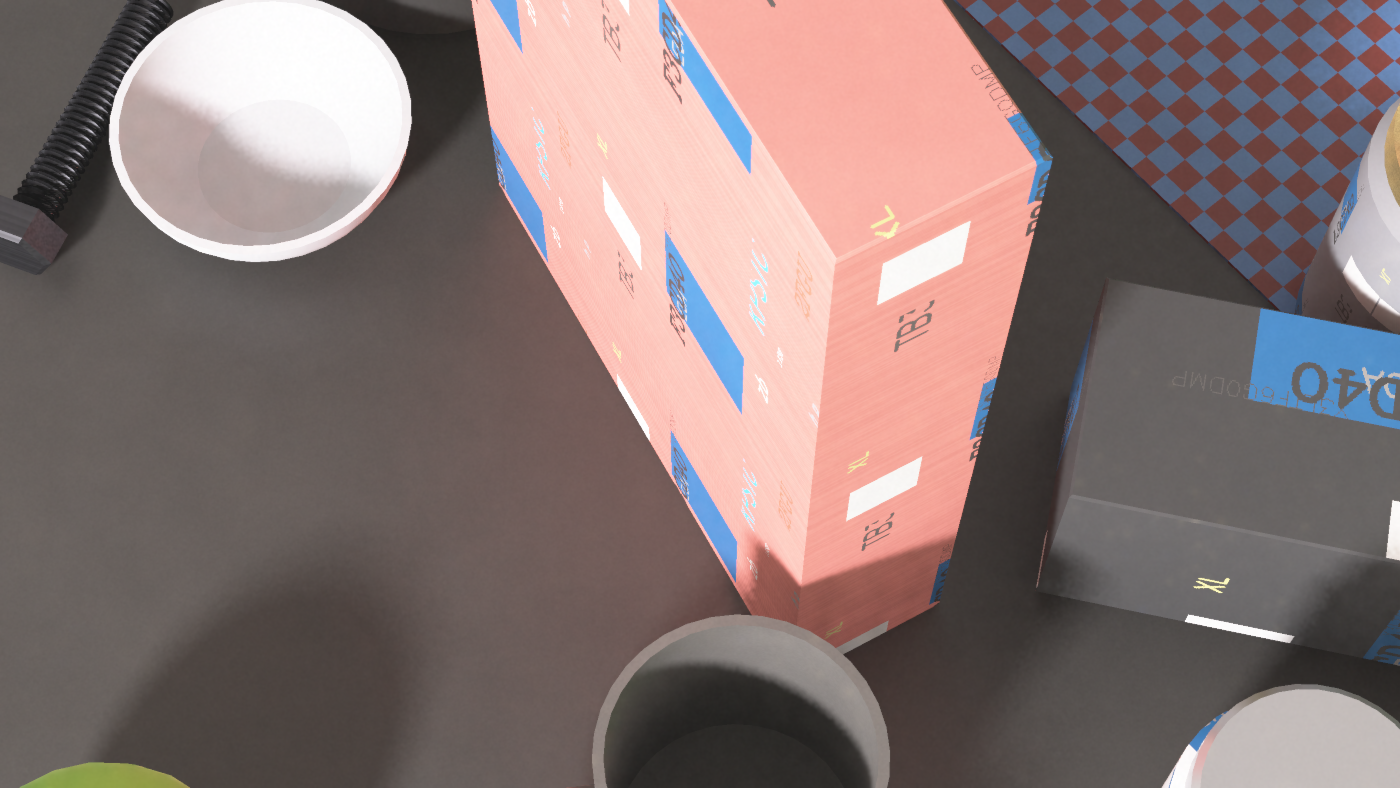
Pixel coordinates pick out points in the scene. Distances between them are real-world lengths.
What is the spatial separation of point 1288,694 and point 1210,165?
9.79 inches

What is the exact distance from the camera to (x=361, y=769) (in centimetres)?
74.1

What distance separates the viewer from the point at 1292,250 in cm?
81.3

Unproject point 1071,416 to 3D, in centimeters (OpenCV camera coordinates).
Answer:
(11.3, 0.7, 75.7)

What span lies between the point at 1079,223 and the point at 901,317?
0.938 feet

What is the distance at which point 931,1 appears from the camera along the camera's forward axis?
0.530 m

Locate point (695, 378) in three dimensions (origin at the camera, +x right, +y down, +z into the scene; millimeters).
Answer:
(-1, -4, 678)

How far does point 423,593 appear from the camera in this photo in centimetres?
76.5

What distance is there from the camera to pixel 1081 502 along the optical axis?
695 millimetres

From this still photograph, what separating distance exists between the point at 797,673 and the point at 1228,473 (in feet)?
0.438

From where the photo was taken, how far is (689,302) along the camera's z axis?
2.108 feet

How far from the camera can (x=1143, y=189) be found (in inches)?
32.44

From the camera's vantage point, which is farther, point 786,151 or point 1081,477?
point 1081,477

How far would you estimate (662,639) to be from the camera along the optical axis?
0.660 meters

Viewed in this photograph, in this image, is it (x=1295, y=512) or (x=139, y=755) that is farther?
(x=139, y=755)

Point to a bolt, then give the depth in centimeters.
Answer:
(74,142), 81.1 centimeters

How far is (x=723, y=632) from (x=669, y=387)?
8.5 cm

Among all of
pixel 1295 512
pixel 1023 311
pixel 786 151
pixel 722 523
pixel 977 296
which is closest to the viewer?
pixel 786 151

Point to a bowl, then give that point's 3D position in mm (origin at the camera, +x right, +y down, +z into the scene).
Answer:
(261, 127), at (-147, -89, 829)
